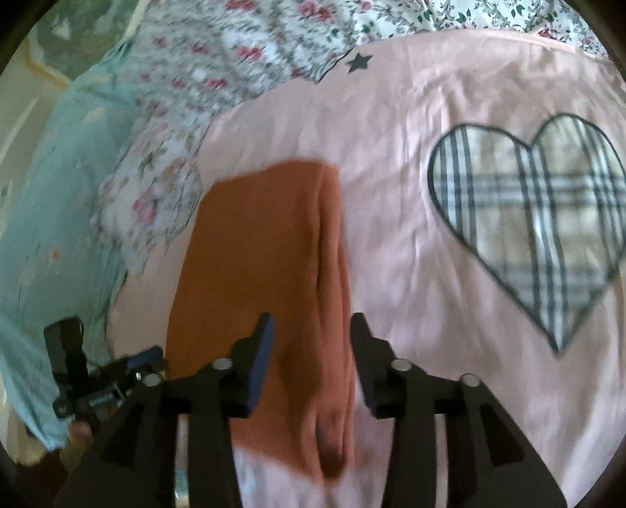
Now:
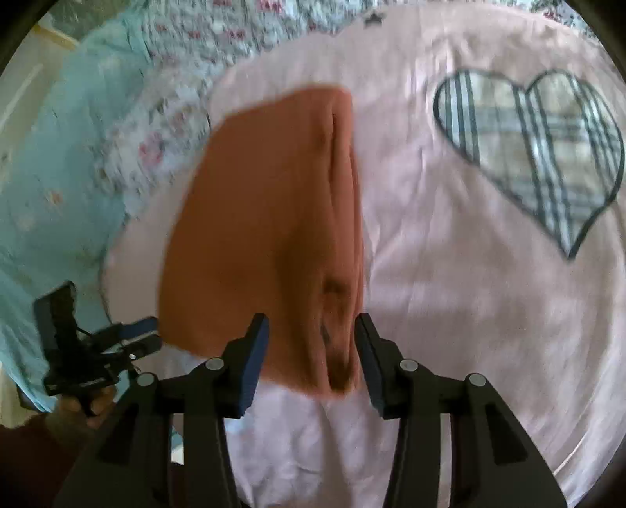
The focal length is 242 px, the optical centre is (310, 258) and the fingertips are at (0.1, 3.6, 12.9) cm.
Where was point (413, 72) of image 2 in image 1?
[405, 133]
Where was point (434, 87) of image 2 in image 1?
[428, 151]
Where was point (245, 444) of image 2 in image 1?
[259, 502]
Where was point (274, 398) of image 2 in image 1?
[281, 471]
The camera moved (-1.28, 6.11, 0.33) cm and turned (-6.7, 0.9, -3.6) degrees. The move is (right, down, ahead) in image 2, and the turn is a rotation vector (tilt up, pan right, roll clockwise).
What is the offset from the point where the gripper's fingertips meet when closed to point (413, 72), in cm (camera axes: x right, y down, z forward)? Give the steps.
Same point in image 1: (405, 133)
Lens distortion: too large to triangulate
Depth by eye ≈ 18.6 cm
Right of the camera ≈ 11.2 cm
Down from the camera ≈ -20.2 cm
Offset = (right, down, depth) − fingertips = (11.2, -20.2, 18.6) − (0.1, 3.6, 12.9) = (11.1, -23.8, 5.7) cm
Between the fingers? no
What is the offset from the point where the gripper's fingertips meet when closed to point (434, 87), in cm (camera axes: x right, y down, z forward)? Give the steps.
Same point in image 1: (428, 151)
Lens distortion: too large to triangulate
Depth by eye ≈ 17.9 cm
Right of the camera ≈ 12.8 cm
Down from the camera ≈ -17.8 cm
Offset = (right, down, depth) − fingertips = (12.8, -17.8, 17.9) − (0.1, 3.6, 12.9) = (12.7, -21.4, 5.0) cm
Between the fingers? no
